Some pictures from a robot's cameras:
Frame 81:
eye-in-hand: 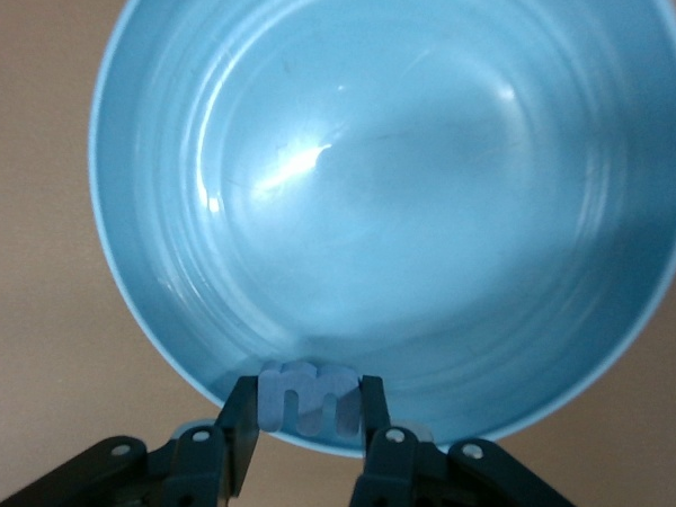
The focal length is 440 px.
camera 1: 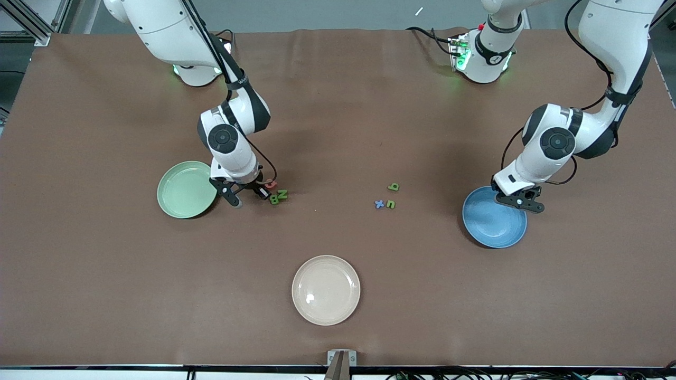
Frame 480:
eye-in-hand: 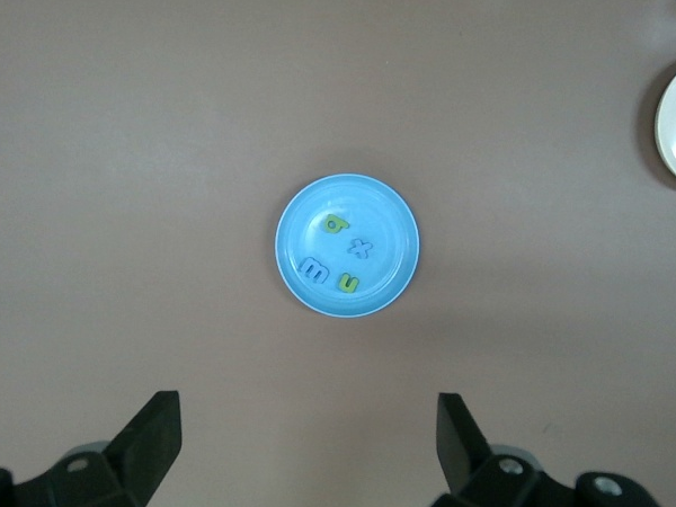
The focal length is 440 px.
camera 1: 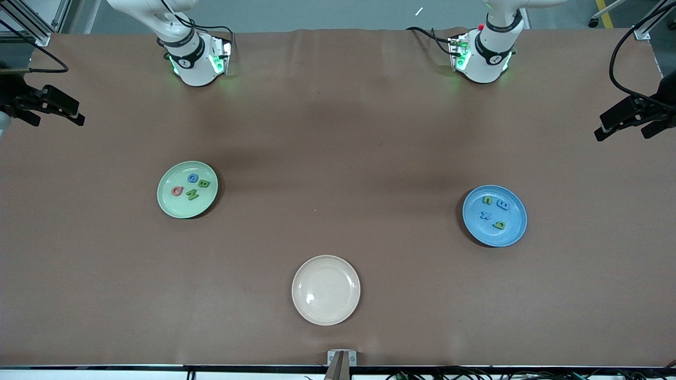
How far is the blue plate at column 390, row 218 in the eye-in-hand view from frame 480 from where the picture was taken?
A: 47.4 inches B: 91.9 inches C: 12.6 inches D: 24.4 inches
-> D: 24.4 inches
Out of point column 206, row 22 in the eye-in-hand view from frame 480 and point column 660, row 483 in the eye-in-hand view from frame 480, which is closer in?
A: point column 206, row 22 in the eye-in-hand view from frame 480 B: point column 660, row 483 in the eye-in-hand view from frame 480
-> A: point column 206, row 22 in the eye-in-hand view from frame 480
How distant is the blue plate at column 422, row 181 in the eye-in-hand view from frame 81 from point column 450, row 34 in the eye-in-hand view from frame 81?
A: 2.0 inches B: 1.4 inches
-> A: 2.0 inches
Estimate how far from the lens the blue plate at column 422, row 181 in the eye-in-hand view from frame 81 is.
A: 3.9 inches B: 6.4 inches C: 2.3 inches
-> B: 6.4 inches
